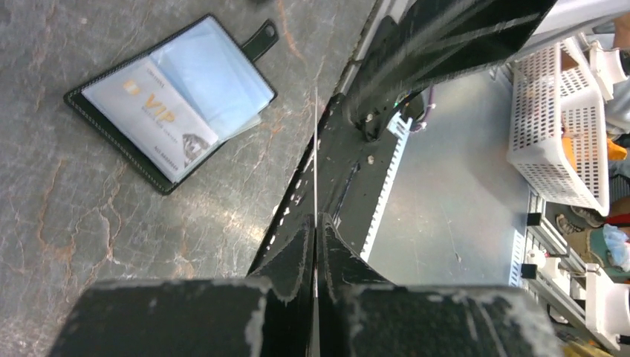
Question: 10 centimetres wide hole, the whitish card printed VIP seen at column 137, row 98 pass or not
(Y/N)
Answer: Y.

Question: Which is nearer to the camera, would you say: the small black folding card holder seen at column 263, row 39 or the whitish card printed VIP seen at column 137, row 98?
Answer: whitish card printed VIP

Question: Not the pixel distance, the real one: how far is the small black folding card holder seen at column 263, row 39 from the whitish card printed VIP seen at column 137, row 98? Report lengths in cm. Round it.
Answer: 15

